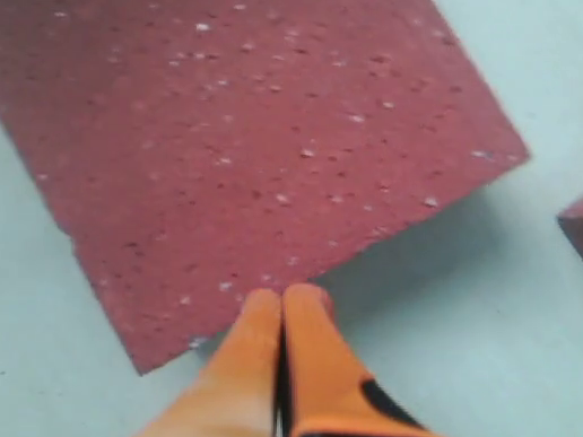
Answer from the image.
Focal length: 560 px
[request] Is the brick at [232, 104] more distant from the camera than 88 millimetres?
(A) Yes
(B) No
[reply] A
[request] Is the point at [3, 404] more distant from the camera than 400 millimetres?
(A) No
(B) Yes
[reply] A
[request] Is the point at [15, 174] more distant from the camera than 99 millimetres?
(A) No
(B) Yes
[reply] B
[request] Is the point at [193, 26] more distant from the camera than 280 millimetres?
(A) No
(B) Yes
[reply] A
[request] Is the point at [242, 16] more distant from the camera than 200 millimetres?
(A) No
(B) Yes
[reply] A
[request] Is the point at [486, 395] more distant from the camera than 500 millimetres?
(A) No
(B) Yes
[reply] A
